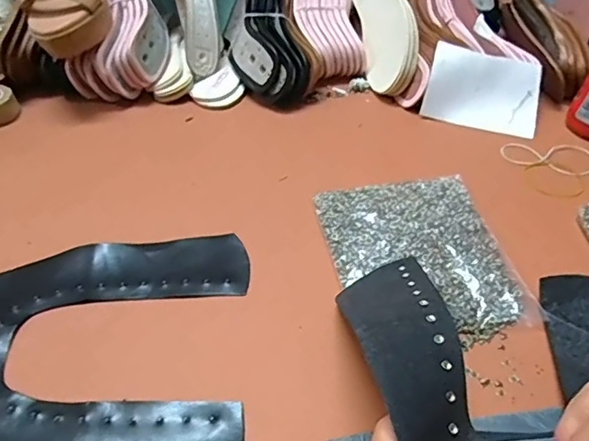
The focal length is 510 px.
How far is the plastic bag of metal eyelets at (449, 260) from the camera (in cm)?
44.5
